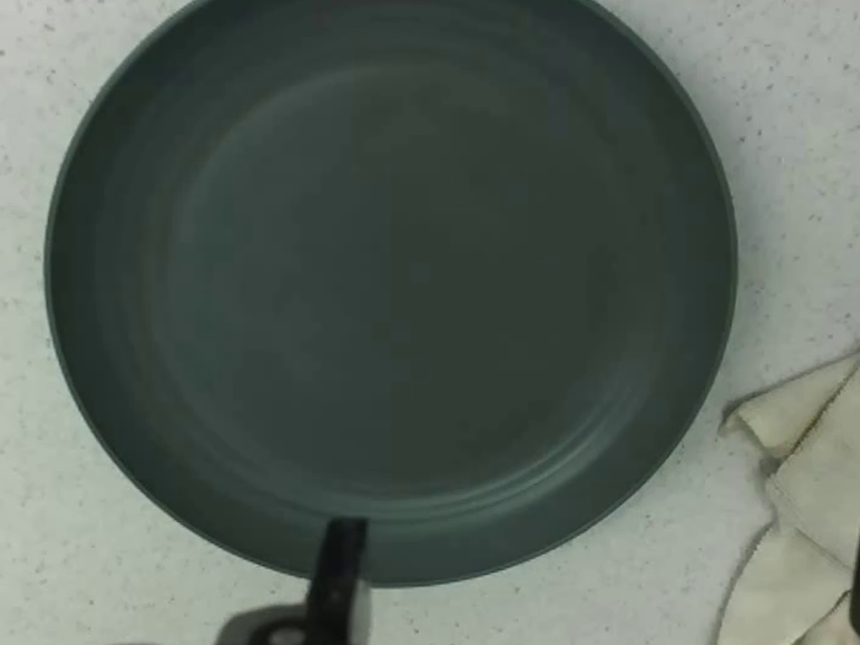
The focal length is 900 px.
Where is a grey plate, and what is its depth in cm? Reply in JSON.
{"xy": [394, 235], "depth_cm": 34.4}
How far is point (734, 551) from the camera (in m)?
0.441
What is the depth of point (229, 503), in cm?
38.3
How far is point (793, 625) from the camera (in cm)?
44.7
